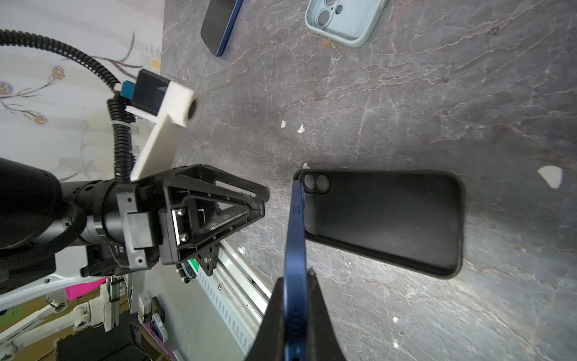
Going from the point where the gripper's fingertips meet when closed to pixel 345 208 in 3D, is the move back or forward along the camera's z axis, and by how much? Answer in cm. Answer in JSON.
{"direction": "forward", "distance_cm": 10.8}

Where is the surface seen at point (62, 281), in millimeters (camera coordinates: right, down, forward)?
(-308, 133, 270)

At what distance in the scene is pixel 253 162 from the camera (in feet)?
0.961

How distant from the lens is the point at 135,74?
52.0cm

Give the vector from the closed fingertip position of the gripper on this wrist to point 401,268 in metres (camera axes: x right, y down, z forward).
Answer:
(0.090, 0.025, 0.079)

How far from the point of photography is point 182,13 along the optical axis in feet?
1.387

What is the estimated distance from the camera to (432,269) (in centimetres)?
15.9

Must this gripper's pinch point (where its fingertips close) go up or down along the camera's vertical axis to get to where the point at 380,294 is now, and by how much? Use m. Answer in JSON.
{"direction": "down", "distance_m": 0.052}

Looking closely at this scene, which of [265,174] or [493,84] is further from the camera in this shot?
[265,174]

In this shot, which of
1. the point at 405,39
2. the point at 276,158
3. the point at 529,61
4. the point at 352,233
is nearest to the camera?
the point at 529,61

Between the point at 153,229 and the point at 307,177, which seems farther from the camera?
the point at 307,177

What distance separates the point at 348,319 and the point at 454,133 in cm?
18.7

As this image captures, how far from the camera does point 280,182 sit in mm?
260

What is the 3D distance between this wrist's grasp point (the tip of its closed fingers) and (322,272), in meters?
0.144

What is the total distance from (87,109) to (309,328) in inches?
26.35

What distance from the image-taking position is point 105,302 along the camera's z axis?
969 millimetres

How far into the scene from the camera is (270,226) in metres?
0.276

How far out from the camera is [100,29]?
1.489ft

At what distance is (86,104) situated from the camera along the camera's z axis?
1.555ft

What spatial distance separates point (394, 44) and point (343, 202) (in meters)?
0.136

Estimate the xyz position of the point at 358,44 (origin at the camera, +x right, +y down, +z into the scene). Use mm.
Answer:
(56, -108, 183)

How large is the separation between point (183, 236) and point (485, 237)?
8.78 inches

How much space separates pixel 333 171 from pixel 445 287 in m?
0.124

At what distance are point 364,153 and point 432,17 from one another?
0.347 feet

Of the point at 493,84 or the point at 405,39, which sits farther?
the point at 405,39

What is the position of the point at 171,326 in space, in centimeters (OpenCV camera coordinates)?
(-31.9, 36.8, 52.3)

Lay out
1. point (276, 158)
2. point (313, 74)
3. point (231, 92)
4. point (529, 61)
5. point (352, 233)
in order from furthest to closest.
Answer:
point (231, 92), point (276, 158), point (313, 74), point (352, 233), point (529, 61)
